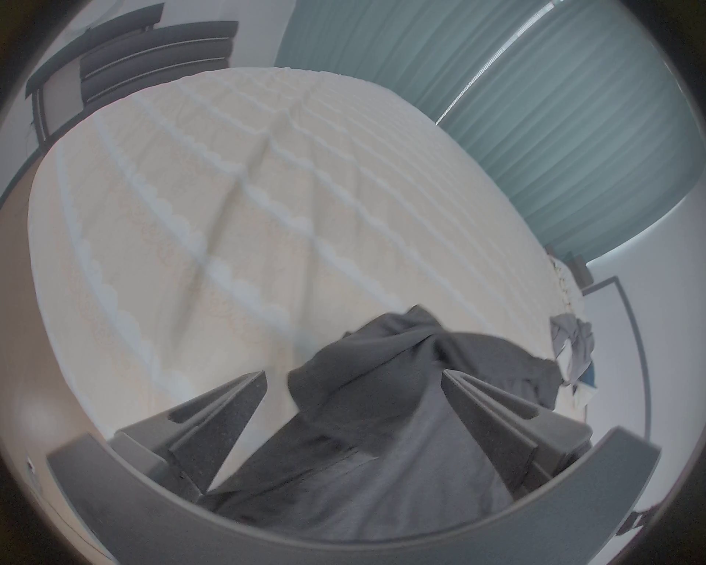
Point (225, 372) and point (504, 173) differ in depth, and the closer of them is point (225, 372).
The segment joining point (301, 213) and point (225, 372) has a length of 5.7in.
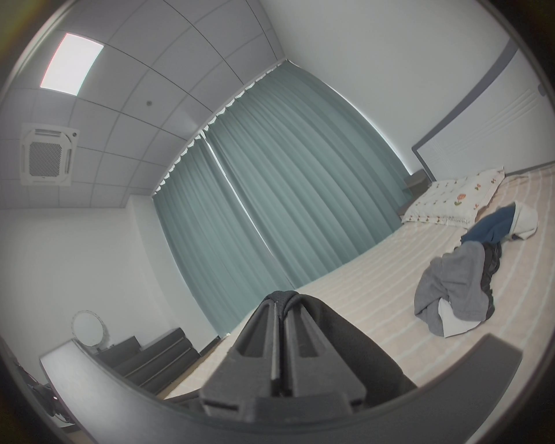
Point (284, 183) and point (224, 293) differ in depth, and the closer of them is point (284, 183).
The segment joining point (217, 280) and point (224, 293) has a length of 8.3in.
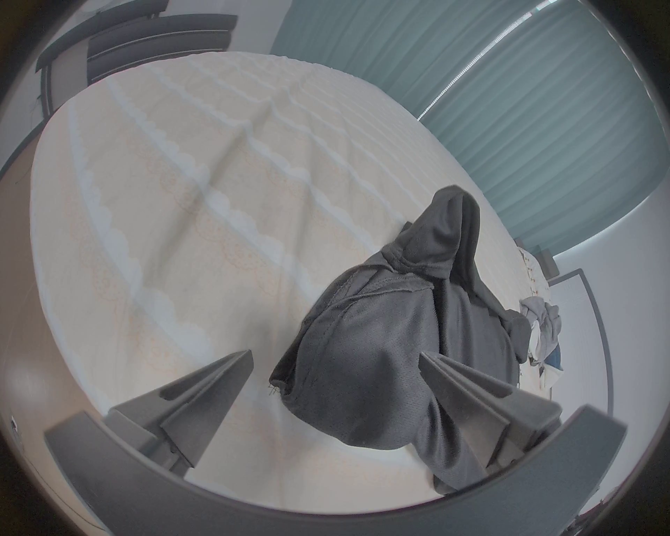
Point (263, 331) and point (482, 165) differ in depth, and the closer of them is point (263, 331).
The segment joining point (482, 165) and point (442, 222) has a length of 61.5in.
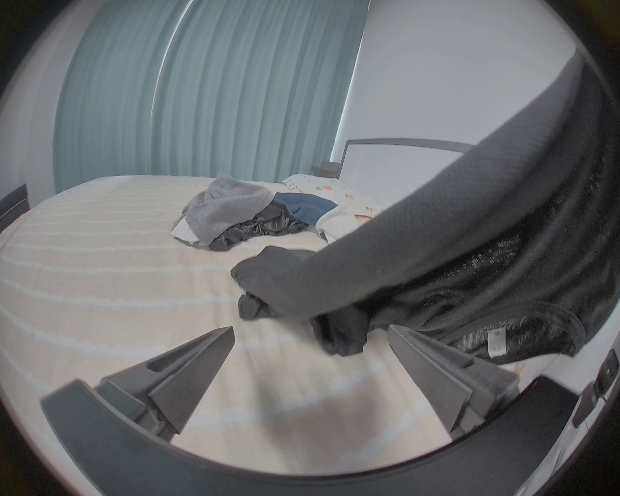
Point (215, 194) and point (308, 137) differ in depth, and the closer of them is point (215, 194).
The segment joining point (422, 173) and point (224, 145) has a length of 57.9in.
